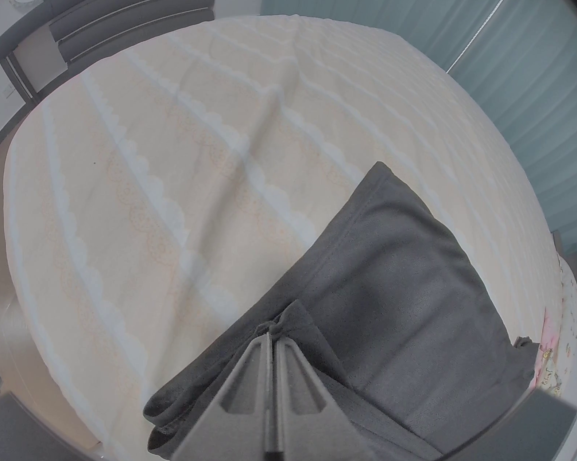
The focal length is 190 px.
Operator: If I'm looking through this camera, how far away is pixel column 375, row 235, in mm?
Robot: 132 millimetres
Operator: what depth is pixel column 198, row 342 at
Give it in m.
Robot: 0.096 metres
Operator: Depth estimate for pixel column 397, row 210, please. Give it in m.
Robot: 0.142 metres
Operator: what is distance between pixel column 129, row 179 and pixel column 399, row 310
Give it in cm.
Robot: 22.8 centimetres
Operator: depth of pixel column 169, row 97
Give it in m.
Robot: 0.159 metres
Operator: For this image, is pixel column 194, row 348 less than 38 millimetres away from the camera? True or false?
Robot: false
